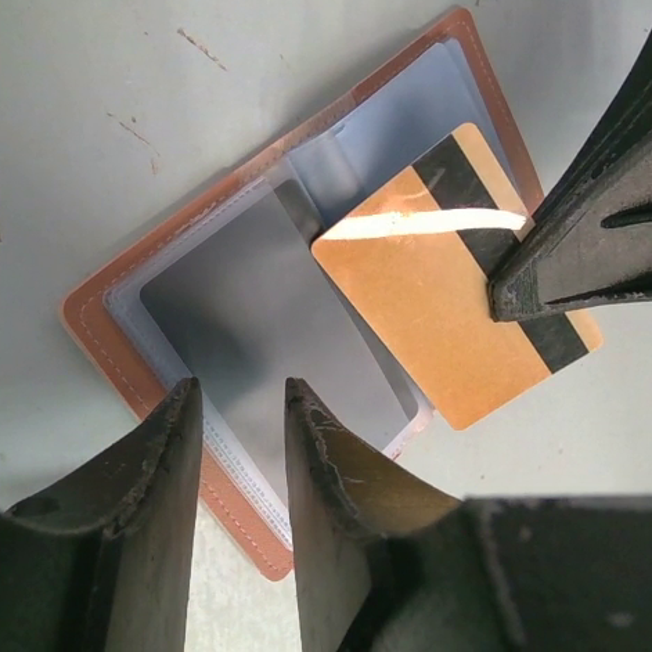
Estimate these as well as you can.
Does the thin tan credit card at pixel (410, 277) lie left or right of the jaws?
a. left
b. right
b
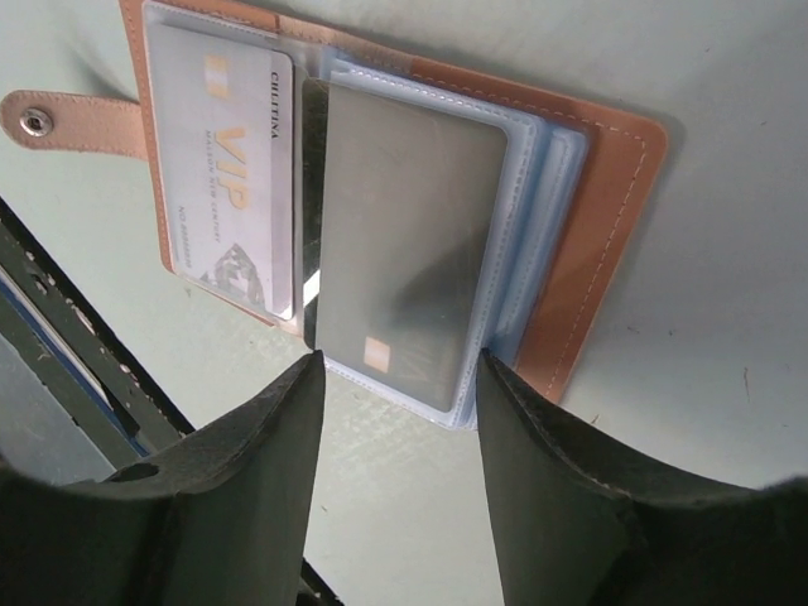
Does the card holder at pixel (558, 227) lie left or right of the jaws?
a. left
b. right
b
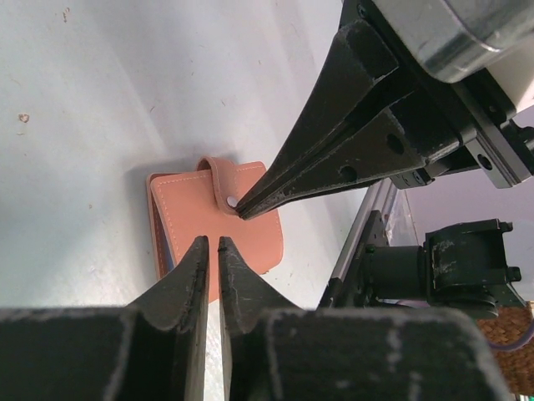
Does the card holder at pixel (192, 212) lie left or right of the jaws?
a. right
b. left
b
